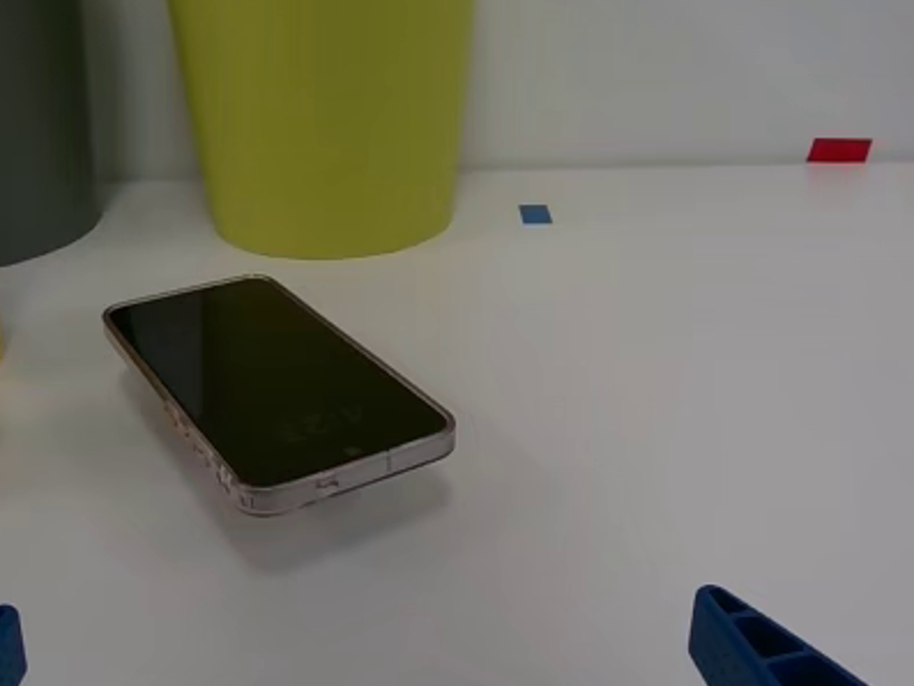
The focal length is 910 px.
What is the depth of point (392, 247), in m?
0.55
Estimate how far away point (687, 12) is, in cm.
63.7
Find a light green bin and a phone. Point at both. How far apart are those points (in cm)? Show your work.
Light green bin: pixel (321, 14), depth ≈ 46.7 cm
Phone: pixel (275, 401), depth ≈ 31.7 cm
Offset in the image plane ≈ 19.4 cm
Depth offset = 46.7 - 31.7 = 15.0 cm
Total distance = √(offset in the image plane² + depth offset²) = √(19.4² + 15.0²) = 24.5 cm
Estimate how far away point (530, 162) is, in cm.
69.3
